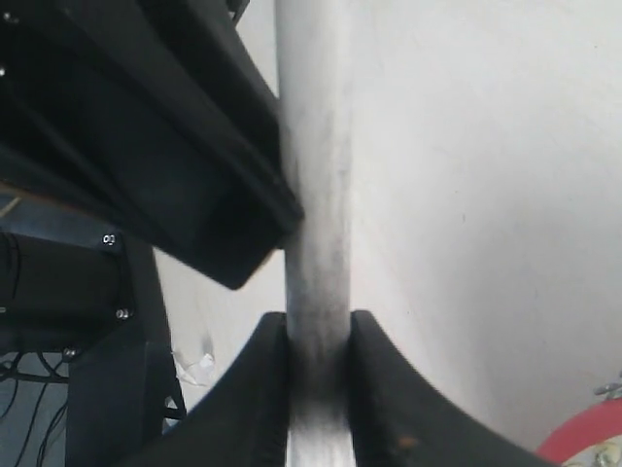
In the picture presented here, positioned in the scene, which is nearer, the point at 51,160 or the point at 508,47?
the point at 51,160

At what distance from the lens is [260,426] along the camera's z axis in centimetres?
7.1

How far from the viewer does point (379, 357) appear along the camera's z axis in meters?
0.092

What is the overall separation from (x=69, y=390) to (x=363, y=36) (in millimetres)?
394

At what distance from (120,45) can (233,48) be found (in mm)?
27

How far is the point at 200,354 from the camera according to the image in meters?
0.378

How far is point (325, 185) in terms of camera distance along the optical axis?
8.9 centimetres

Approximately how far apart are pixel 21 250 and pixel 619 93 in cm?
39.5

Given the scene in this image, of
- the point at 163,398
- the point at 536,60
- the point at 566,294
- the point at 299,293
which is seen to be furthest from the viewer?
the point at 163,398

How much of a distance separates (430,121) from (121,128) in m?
0.269

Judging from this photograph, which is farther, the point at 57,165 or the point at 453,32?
the point at 453,32

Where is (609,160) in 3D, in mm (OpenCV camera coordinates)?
(163, -29, 262)

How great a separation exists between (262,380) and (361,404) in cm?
2.0

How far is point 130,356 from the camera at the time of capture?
390mm

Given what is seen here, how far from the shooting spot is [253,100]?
0.098m

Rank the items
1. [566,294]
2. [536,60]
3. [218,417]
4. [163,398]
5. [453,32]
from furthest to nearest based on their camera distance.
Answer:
[163,398]
[453,32]
[536,60]
[566,294]
[218,417]

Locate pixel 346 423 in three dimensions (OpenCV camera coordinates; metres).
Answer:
(0.008, 0.044, 0.102)

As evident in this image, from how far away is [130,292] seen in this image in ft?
1.303

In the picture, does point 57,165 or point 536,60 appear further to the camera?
point 536,60

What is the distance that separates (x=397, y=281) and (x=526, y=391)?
9.3 cm

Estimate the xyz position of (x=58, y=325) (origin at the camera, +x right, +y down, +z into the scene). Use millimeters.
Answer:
(-196, 87, 378)

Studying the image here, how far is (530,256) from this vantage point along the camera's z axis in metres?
0.271

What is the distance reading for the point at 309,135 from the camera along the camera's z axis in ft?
0.285
